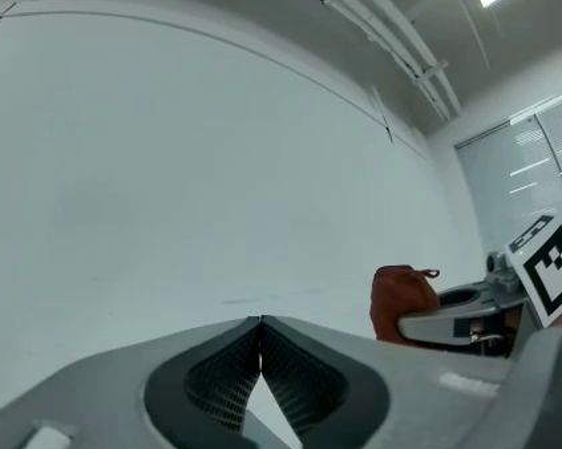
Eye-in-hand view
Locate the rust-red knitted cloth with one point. (399, 296)
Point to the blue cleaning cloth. I can't find the blue cleaning cloth in this picture.
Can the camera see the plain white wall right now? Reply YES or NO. YES
